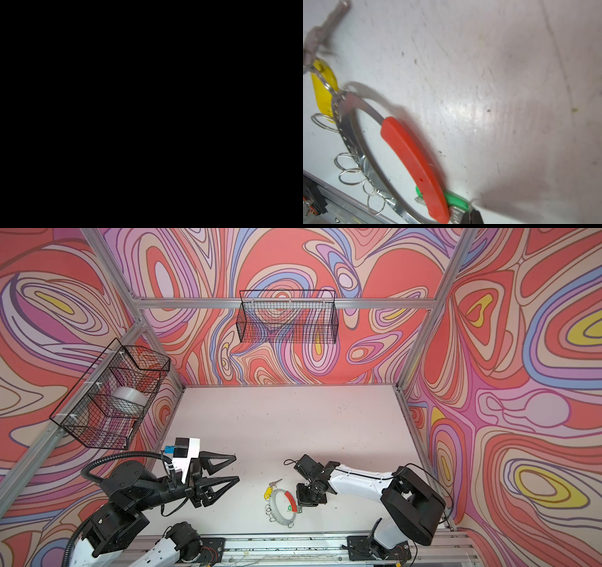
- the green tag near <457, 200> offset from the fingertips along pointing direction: 0.015m
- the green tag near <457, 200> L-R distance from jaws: Left: 0.007m
